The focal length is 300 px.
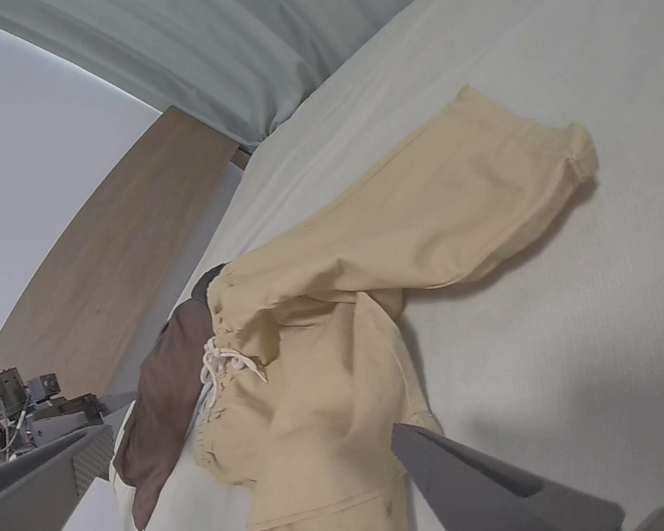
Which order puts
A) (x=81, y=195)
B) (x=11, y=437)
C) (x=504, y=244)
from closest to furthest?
(x=504, y=244), (x=11, y=437), (x=81, y=195)

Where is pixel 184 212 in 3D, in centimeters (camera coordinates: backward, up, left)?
(-106.7, 21.6, 56.7)

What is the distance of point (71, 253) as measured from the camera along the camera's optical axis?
0.745 metres

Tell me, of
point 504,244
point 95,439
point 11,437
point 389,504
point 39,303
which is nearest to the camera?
point 95,439

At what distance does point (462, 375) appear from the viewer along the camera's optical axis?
17.9cm

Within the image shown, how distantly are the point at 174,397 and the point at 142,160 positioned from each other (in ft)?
3.357

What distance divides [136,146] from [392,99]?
106.8 cm

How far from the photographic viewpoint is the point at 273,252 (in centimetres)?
44.0

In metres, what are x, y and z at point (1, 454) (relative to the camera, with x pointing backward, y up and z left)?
(-0.186, -0.255, 0.413)

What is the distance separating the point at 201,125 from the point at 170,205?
475 mm

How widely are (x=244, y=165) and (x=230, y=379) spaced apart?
123.2 centimetres

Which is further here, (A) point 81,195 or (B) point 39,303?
(A) point 81,195

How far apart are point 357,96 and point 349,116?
8.5cm

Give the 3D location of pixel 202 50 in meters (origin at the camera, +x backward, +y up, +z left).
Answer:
(-0.974, 0.879, 0.467)

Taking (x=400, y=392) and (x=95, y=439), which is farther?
(x=400, y=392)

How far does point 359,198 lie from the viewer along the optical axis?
37.6 cm

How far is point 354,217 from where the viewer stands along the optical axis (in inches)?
14.07

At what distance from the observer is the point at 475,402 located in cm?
16.3

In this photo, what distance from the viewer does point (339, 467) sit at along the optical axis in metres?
0.152

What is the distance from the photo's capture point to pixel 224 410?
29.9 centimetres

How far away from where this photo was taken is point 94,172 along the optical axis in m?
0.908

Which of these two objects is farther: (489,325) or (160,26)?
(160,26)

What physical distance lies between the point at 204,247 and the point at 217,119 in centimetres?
62.4
